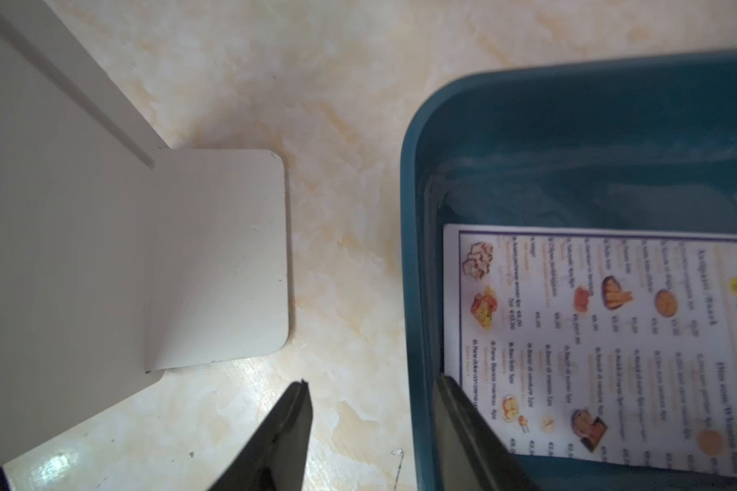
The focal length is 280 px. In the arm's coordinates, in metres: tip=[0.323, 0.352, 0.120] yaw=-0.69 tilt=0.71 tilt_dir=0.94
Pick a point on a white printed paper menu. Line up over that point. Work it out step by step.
White printed paper menu: at (607, 343)
Going straight down, the gripper lands at: (381, 353)
Error right in the image ≈ 0.152 m
Error up in the image ≈ 0.009 m
Image right, in the arm's axes = (cos(yaw), sin(yaw)) = (cos(-0.69), sin(-0.69)) = (0.771, -0.637)
Image up, in the arm's axes = (-sin(yaw), cos(yaw)) = (0.637, 0.771)
Move = error right * image right + error up * image up = 0.152 * (0.771, -0.637) + 0.009 * (0.637, 0.771) = (0.123, -0.090) m
Target = tip + move = (0.323, 0.352) + (0.123, -0.090) = (0.446, 0.262) m
Distance to move = sqrt(0.123^2 + (-0.090)^2) = 0.152 m
Lined up before moving (within 0.02 m)? 0.152 >= 0.02, so no
